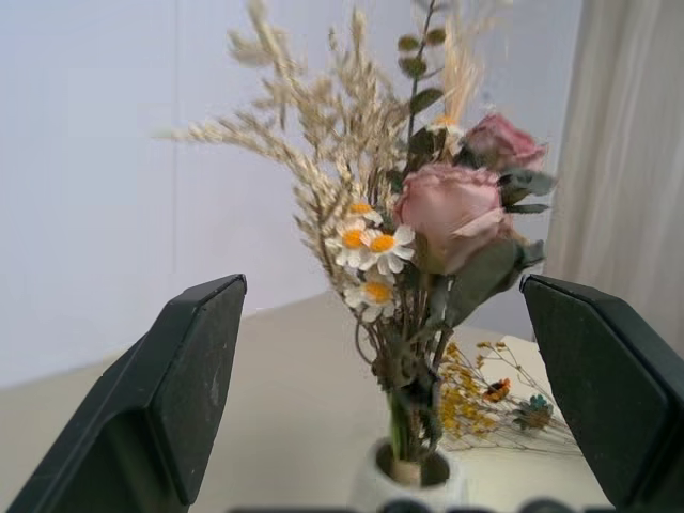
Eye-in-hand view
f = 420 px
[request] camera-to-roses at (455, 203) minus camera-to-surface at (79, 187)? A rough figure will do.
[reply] -30 cm
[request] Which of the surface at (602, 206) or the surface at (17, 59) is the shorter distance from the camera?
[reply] the surface at (17, 59)
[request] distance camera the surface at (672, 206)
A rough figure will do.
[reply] 111 cm
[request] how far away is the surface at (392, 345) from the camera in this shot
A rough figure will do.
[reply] 21 cm
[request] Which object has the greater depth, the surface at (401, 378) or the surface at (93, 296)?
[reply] the surface at (93, 296)
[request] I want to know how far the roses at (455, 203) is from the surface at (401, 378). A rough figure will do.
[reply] 10 cm
